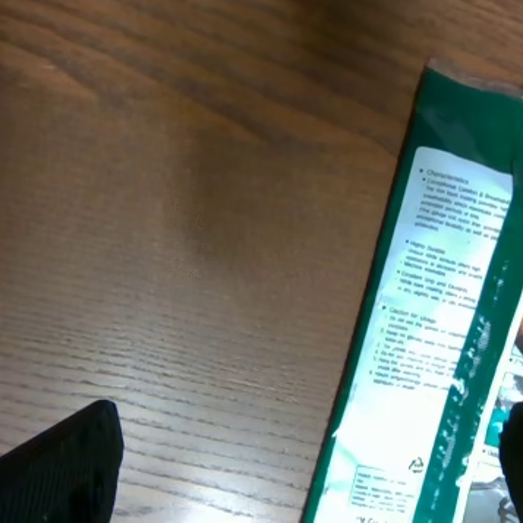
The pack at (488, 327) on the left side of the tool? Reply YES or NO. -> NO
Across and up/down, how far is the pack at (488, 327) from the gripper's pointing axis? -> It's 8.9 centimeters to the right and 6.1 centimeters down.
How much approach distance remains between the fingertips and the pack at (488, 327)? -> Around 12.5 centimeters to go.
